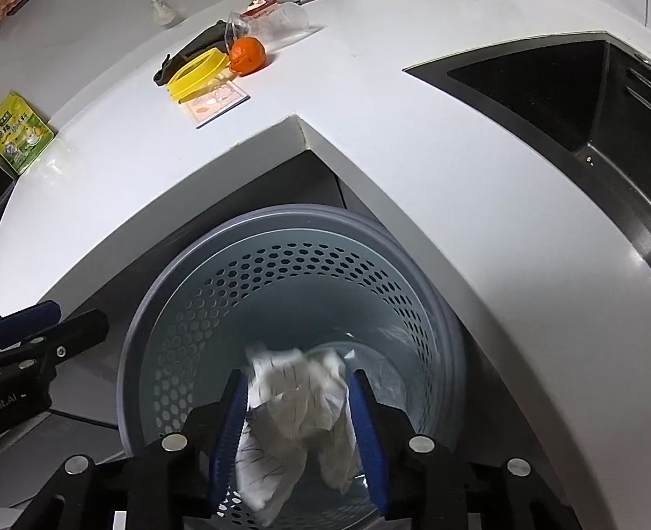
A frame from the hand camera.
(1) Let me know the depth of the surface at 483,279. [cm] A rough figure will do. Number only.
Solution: 13
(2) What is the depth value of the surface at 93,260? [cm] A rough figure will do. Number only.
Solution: 22
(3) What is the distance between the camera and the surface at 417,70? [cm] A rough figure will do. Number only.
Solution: 23
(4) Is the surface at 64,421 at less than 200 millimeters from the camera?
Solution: no
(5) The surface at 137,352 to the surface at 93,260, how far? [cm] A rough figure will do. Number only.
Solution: 9
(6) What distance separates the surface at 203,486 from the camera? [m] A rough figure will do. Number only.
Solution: 0.06
